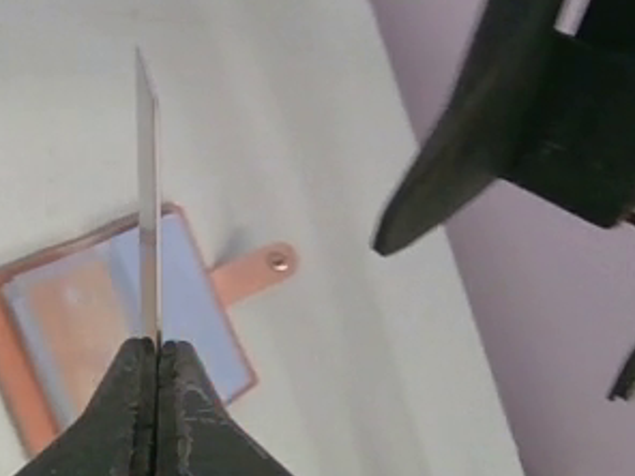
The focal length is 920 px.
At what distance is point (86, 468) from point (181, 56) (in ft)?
1.555

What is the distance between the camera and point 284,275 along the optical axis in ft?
1.695

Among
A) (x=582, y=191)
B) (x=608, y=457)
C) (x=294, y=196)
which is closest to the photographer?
(x=582, y=191)

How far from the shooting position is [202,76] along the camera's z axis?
553 mm

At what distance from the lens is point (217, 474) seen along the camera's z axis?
88mm

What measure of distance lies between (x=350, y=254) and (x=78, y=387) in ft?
1.028

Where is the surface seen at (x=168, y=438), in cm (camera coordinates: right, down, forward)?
(-1.7, 2.2, 10.0)

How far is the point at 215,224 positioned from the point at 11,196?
0.501ft

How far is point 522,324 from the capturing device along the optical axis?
0.882 m

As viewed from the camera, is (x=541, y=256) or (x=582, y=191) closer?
(x=582, y=191)

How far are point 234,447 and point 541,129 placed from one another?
8.65 inches

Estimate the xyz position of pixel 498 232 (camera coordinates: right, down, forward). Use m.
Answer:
(0.161, -0.004, 0.885)

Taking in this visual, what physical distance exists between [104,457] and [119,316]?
321mm

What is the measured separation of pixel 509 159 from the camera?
0.978ft

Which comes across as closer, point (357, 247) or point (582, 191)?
point (582, 191)

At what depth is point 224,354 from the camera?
467mm

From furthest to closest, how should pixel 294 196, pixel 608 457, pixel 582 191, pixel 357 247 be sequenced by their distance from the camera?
1. pixel 608 457
2. pixel 357 247
3. pixel 294 196
4. pixel 582 191

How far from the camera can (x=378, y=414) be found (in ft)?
2.033

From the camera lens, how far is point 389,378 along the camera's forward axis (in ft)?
2.127

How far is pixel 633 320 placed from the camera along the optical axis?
0.841 metres

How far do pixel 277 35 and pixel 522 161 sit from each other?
387 mm

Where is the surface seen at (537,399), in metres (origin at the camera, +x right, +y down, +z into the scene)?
(0.196, 0.149, 0.884)

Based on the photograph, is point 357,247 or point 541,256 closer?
point 357,247
